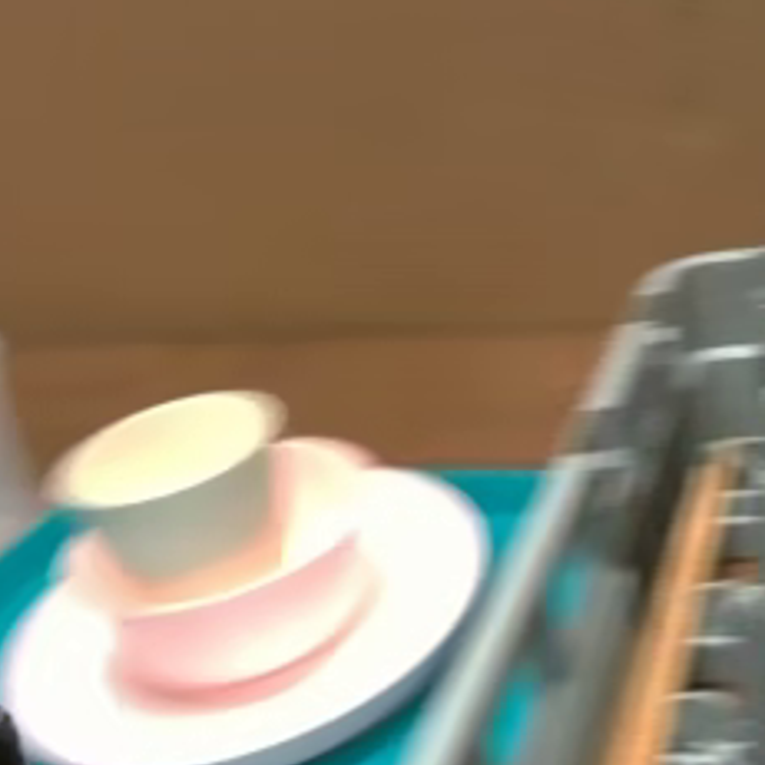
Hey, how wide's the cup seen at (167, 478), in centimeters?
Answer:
Around 8.1 centimeters, I'd say.
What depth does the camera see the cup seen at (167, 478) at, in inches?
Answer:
It's about 14.9 inches away.
